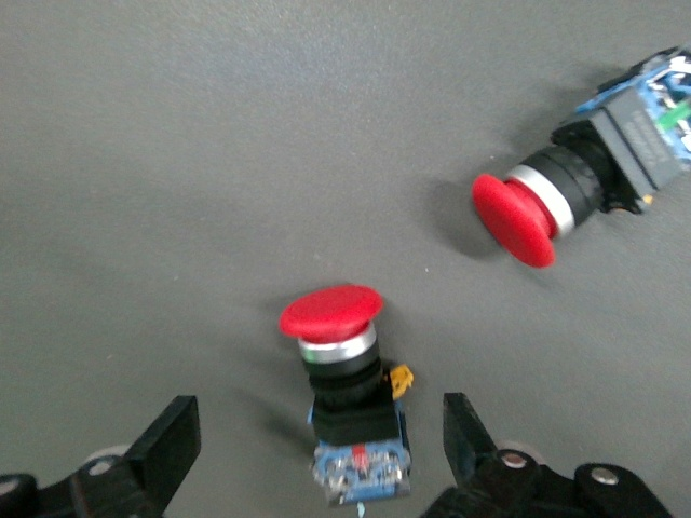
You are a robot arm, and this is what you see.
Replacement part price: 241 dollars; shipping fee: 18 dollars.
Measure how far pixel [325, 363] and pixel [512, 68] are from each other. In cm, please. A rough figure will do.
13 centimetres
How far back from the lens is pixel [587, 301]? In cm, please. A rough figure will do.
17 centimetres
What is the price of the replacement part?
The replacement part costs 241 dollars.
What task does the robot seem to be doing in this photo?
The gripper seems to be getting into position to pick up a push-button switch.
How far does the camera sit from the red button at [332, 314]? In cm, please. A rough figure will do.
14 centimetres
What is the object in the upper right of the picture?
It is a push-button switch with a red mushroom-shaped cap.
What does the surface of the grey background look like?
Mostly plain, with faint smudges and specks
